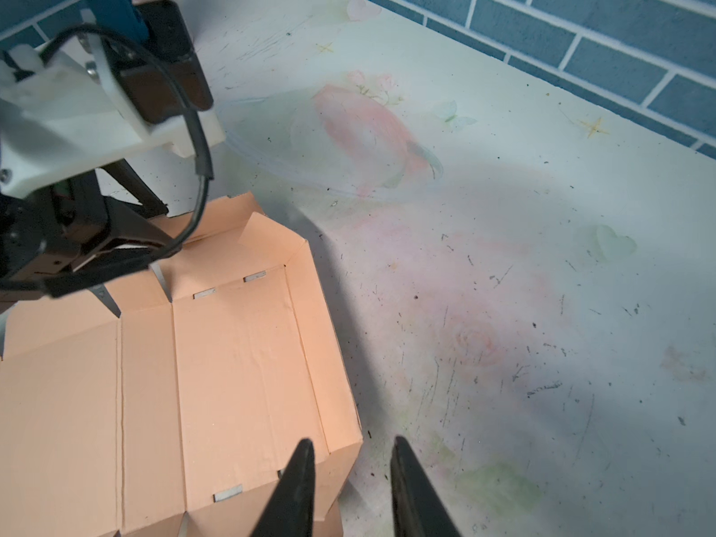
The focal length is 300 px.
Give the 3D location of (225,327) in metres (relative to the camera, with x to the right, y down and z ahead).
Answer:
(-0.113, 0.048, 0.251)

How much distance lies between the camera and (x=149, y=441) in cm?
21.3

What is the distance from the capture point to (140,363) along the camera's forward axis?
0.778ft

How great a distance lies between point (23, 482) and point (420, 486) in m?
0.301

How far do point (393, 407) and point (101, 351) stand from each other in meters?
0.244

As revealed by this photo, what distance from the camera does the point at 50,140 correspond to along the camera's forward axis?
122 mm

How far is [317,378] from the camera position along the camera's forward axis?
228 millimetres

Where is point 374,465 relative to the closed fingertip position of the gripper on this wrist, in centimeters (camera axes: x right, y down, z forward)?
(1.5, 7.6, 11.6)

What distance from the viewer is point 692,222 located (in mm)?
300

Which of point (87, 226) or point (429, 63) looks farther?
point (429, 63)

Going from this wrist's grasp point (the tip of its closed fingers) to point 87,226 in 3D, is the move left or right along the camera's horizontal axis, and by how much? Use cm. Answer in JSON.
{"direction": "left", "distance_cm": 13.5}

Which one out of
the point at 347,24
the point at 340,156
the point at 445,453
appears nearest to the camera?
the point at 445,453

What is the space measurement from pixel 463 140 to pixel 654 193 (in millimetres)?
190

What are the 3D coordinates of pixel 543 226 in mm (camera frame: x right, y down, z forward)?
(175, -37, 298)

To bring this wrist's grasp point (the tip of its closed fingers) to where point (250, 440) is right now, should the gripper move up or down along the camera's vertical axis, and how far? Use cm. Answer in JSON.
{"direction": "down", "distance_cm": 6.4}

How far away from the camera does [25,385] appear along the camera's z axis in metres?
0.229

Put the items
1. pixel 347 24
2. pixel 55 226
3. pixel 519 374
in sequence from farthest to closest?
pixel 347 24
pixel 519 374
pixel 55 226

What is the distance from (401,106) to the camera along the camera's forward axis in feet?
1.218

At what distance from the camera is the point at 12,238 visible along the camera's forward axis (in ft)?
0.452

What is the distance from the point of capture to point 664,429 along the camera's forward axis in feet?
0.732

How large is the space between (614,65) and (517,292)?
0.271 metres

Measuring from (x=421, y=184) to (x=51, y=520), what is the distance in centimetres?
38.8

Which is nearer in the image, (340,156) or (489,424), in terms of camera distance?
(489,424)

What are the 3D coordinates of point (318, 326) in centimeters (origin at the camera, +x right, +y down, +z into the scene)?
(-3.0, 4.2, 22.9)

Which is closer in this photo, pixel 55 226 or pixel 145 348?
pixel 55 226

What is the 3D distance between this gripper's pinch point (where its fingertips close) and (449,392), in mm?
161

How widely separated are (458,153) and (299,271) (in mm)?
215
